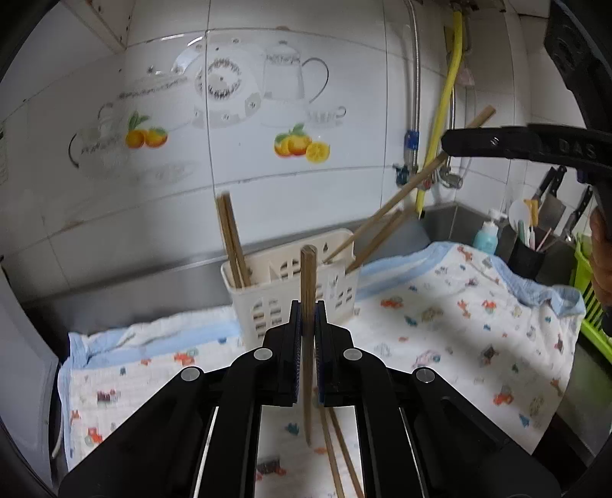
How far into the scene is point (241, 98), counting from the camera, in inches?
11.2 in.
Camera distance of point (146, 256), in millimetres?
321 mm.
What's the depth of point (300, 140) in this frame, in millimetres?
354 mm.
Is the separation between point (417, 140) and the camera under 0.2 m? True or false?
False.
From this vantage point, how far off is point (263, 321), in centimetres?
28.8 cm.
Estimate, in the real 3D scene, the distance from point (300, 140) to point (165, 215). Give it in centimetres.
24.4 cm.
